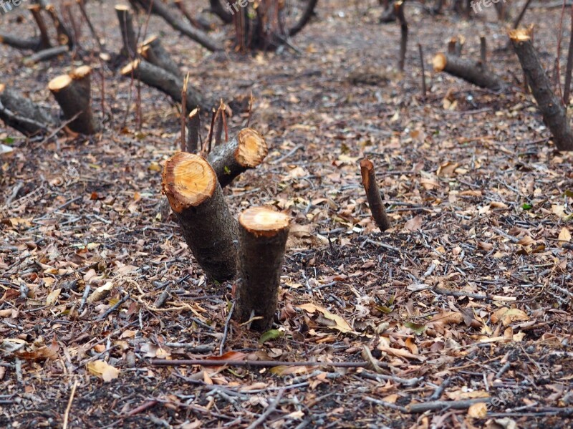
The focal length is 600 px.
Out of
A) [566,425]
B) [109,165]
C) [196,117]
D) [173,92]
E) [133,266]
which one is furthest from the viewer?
[173,92]

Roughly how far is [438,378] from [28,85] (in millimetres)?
6916

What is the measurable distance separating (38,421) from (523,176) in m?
3.67

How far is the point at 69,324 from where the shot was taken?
289 centimetres

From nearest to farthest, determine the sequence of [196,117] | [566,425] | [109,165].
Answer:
1. [566,425]
2. [196,117]
3. [109,165]

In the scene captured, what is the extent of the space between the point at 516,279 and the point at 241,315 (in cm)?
148

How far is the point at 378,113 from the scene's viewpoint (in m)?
6.30

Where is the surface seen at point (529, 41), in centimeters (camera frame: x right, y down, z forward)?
(188, -134, 466)

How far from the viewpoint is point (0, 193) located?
4.59m

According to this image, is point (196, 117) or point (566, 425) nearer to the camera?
point (566, 425)

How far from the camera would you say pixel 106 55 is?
830 centimetres

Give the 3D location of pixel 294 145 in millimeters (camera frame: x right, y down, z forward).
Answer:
(69, -638, 5531)

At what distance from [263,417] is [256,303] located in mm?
585

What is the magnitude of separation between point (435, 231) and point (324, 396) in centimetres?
170

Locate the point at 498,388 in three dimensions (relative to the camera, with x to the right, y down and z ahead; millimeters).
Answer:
(819, 671, 2322)

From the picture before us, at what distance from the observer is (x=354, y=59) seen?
8.64 m

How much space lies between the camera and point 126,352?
2619 millimetres

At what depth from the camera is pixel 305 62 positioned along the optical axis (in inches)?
342

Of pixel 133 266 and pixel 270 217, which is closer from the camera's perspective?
pixel 270 217

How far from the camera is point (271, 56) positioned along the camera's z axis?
906 cm

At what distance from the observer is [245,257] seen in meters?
2.51

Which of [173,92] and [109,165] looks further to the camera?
[173,92]

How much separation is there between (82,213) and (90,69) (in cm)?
188
